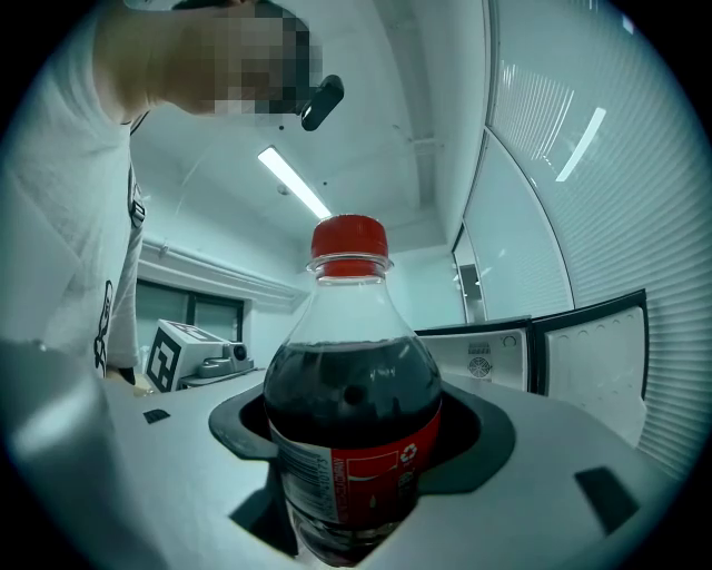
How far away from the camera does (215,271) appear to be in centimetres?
174.2

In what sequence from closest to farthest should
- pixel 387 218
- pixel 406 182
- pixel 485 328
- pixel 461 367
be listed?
pixel 485 328 < pixel 461 367 < pixel 406 182 < pixel 387 218

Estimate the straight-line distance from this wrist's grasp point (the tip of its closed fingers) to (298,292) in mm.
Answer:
3145

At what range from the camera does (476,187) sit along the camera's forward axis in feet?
3.679

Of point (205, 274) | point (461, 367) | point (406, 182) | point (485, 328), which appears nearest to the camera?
point (485, 328)

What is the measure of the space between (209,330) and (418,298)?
307.8cm

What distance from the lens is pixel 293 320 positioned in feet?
10.220

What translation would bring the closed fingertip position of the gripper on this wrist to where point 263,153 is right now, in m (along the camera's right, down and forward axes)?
(-0.836, -1.233, 1.055)

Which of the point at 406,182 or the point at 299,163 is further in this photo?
the point at 406,182

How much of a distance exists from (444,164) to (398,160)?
1.935ft

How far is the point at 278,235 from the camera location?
2.949 metres

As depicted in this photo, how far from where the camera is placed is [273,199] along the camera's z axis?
228.6 cm

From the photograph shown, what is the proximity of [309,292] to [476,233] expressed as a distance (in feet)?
9.111

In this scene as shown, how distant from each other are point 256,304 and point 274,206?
5.299 feet

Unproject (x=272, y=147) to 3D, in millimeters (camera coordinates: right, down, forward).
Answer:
(-745, -1202, 1136)

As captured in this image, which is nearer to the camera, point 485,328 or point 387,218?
point 485,328

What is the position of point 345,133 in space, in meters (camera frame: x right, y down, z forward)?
(-0.131, -1.697, 1.502)

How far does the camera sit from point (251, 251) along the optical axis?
2.378 meters

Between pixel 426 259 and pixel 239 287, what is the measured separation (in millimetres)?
2861

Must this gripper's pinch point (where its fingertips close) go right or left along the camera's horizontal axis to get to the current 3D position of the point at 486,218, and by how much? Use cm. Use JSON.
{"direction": "right", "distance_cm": 104.2}

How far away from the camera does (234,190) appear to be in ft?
6.392

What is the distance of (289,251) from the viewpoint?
3.191m

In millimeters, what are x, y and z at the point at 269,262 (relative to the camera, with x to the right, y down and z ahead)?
(-1511, -389, 2703)

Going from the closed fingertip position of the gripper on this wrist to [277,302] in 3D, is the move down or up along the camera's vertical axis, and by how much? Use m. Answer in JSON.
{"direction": "down", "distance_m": 0.268}

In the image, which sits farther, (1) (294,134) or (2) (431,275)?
(2) (431,275)

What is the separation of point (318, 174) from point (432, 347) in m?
2.404

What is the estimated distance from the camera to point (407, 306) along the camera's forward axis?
2.406 meters
